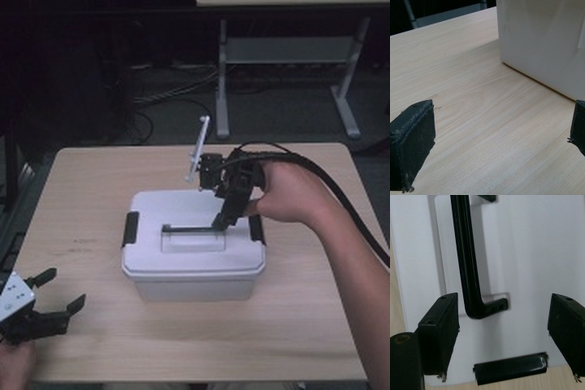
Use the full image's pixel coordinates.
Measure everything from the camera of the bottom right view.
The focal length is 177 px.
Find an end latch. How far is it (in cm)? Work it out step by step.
Pixel: (510, 367)
Edges: (475, 375), (546, 362)
Apparent size = sqrt((546 - 475)^2 + (375 - 362)^2) = 72 px
Real size: about 6.7 cm
Depth = focal length * real size / apparent size = 177 * 6.7 / 72 = 16.5 cm
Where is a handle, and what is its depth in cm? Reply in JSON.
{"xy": [466, 256], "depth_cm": 13.3}
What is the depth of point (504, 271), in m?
0.157
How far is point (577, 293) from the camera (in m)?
0.165
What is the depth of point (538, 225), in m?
0.157
